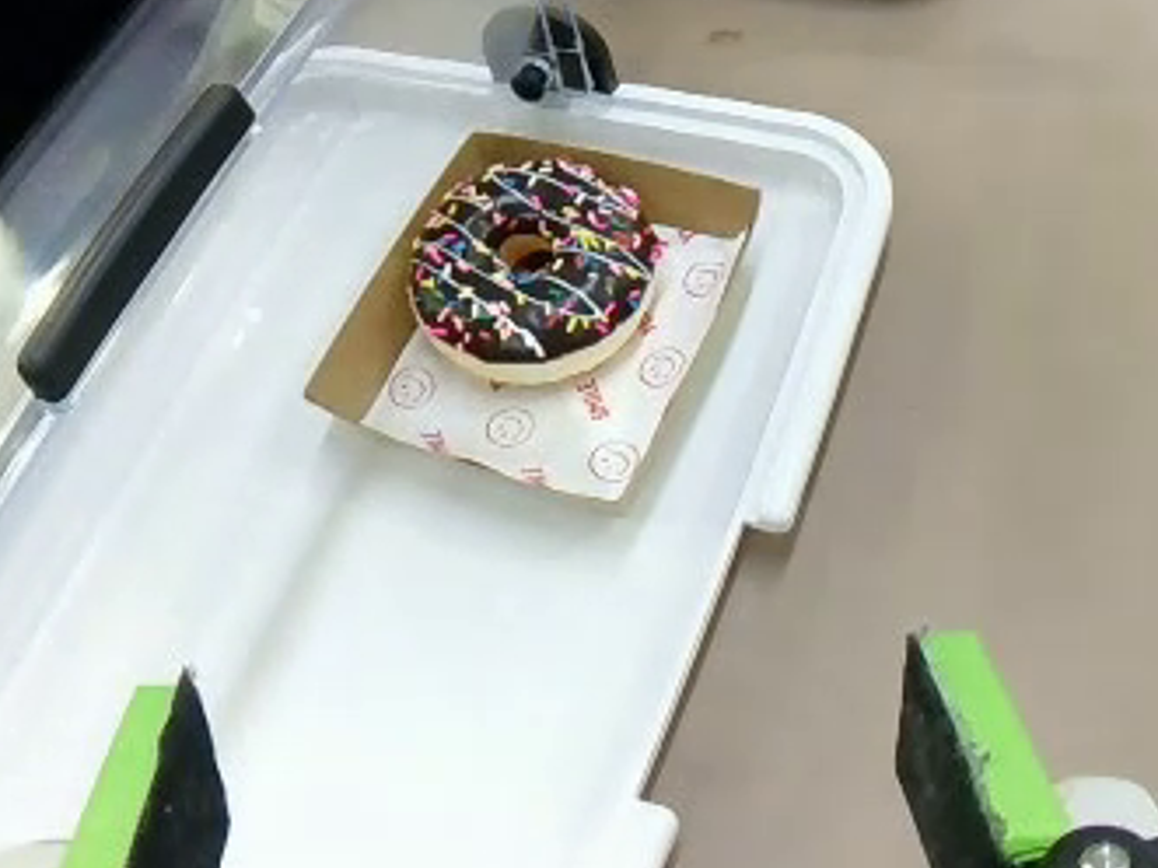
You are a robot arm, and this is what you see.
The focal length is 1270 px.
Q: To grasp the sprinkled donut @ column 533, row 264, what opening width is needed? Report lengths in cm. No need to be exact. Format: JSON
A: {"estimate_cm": 9}
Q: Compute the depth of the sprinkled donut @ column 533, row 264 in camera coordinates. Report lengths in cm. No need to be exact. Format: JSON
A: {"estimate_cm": 47}
